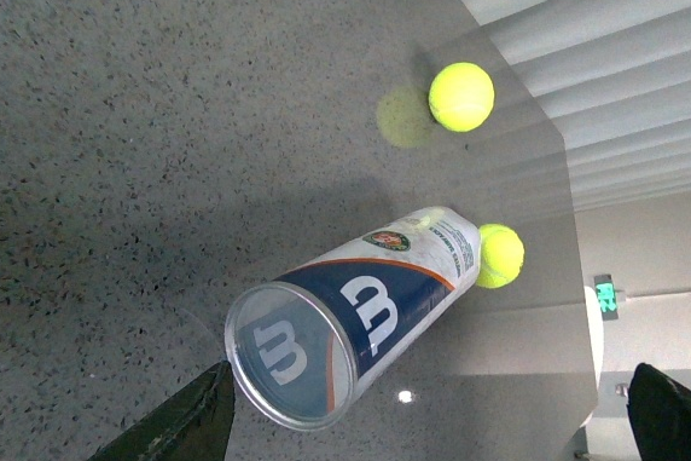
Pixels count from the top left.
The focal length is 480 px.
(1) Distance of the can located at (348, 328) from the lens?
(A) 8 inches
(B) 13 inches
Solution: (A) 8 inches
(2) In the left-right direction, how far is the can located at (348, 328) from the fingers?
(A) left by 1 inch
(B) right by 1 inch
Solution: (A) left by 1 inch
